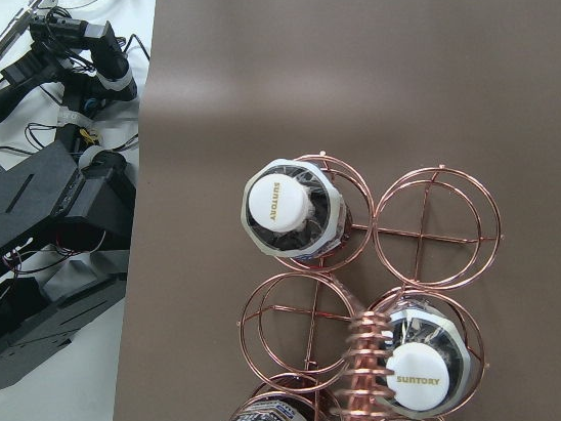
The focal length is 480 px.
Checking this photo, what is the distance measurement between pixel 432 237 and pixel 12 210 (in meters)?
0.41

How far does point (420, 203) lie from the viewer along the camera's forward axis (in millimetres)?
444

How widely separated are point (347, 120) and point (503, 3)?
0.595 feet

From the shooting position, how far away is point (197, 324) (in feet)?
1.54

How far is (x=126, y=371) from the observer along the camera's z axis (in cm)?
47.5

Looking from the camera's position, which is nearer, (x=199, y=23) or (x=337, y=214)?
(x=337, y=214)

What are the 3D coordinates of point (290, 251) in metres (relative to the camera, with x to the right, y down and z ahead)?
(0.006, 0.025, 0.290)

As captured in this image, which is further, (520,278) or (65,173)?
(65,173)

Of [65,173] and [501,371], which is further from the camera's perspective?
[65,173]

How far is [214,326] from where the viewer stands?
0.47 m

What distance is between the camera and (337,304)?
44.8cm

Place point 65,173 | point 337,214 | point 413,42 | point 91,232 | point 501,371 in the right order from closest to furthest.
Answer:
point 337,214 < point 501,371 < point 413,42 < point 65,173 < point 91,232

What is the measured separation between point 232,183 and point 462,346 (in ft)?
0.92

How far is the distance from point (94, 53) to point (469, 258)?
0.45m

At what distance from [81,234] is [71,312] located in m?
0.10

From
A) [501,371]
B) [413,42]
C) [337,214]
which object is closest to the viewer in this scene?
[337,214]

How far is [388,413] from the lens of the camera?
0.24 metres

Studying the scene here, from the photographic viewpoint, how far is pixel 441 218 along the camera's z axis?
0.44m

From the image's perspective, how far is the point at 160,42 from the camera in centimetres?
50.5

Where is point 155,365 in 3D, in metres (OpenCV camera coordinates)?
(-0.124, 0.153, 0.471)

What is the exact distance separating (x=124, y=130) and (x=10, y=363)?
0.30 m

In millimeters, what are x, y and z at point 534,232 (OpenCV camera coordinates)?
(229, 19, 425)

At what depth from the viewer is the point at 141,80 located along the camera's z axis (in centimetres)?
60.9
